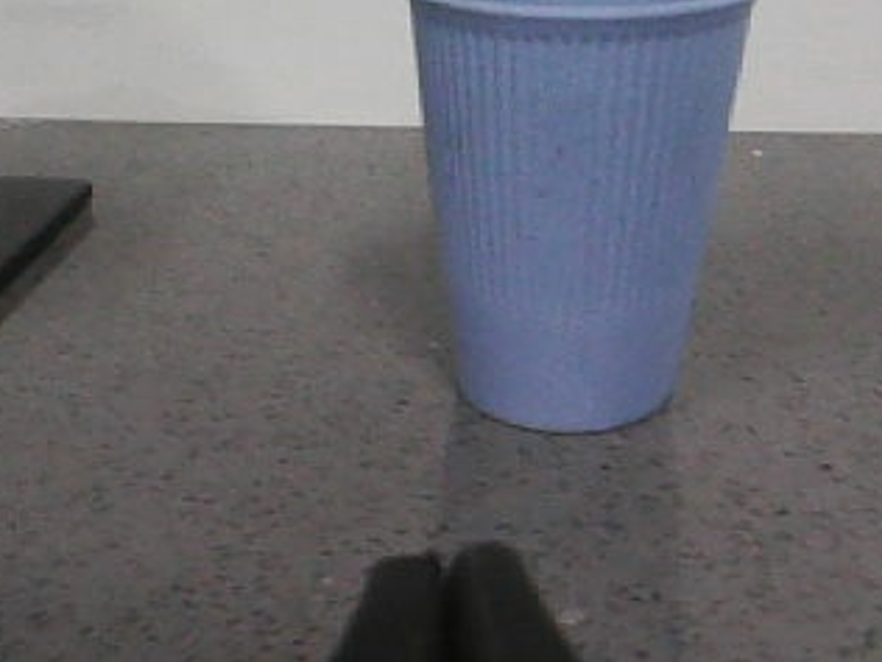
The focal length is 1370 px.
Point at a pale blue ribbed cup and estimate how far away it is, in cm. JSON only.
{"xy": [576, 65], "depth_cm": 28.1}
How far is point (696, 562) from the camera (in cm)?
28.4
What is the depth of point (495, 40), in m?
0.286
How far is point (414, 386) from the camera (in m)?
0.359
